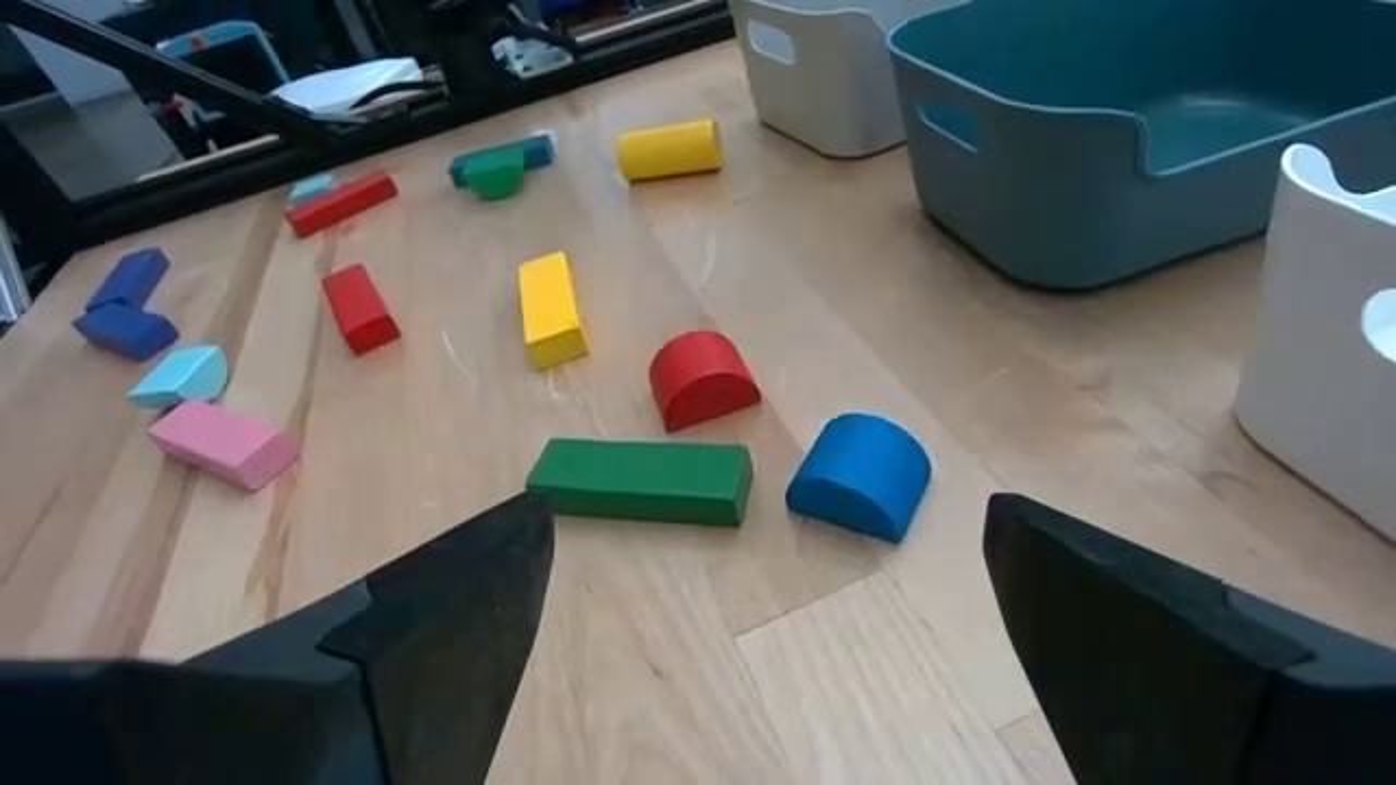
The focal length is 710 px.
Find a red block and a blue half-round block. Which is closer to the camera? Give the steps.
Red block: at (701, 378), depth ≈ 25.3 cm
Blue half-round block: at (860, 480), depth ≈ 20.3 cm
Depths: 20.3 < 25.3
Answer: blue half-round block
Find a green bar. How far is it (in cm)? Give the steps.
Position in the image: (646, 480)
Edges: (531, 471), (749, 487)
Apparent size = √((749 - 531)² + (487 - 471)²) = 219 px
Actual size ≈ 7.6 cm
Depth = focal length · actual size / apparent size = 710 · 7.6 / 219 = 24.6 cm
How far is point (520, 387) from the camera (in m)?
0.31
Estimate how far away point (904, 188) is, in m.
0.37
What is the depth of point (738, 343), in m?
0.30
